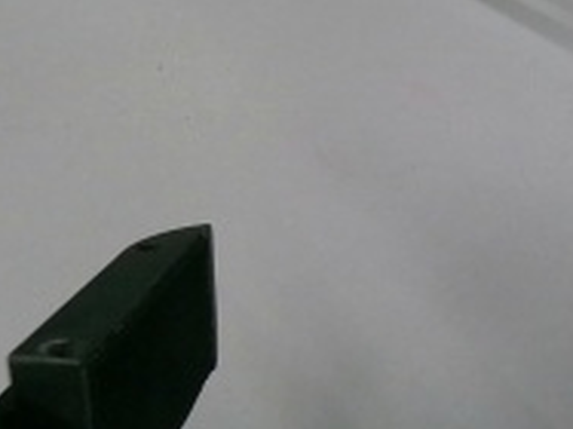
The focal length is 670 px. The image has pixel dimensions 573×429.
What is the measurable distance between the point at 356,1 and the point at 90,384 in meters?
0.191

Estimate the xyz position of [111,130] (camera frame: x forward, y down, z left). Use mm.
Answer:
(211, -25, 52)

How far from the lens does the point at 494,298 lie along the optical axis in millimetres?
144

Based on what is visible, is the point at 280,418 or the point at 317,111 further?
the point at 317,111

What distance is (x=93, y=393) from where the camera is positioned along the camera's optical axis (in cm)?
6.7

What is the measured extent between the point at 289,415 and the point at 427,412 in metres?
0.029

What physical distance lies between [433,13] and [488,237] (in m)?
0.094

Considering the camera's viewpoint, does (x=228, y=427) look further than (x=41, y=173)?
No

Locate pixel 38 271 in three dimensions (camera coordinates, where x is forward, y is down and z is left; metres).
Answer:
(0.180, 0.014, 0.062)

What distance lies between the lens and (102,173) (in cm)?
19.9

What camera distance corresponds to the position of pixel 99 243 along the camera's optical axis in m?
0.182

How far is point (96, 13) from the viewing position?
0.257 meters

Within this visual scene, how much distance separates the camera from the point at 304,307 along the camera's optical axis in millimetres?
155

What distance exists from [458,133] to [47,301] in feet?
0.373

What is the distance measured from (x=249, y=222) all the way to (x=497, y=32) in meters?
0.101

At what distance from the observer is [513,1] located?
21.2 cm

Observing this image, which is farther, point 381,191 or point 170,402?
point 381,191

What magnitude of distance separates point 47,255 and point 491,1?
15.6 cm

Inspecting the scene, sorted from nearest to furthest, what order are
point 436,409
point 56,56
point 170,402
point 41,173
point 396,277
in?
point 170,402 < point 436,409 < point 396,277 < point 41,173 < point 56,56

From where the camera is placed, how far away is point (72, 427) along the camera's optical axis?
0.067 m

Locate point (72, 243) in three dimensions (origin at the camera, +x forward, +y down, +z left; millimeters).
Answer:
(184, 8, 55)

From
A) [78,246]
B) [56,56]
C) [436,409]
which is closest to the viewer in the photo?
[436,409]

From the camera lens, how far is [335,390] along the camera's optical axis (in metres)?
0.140
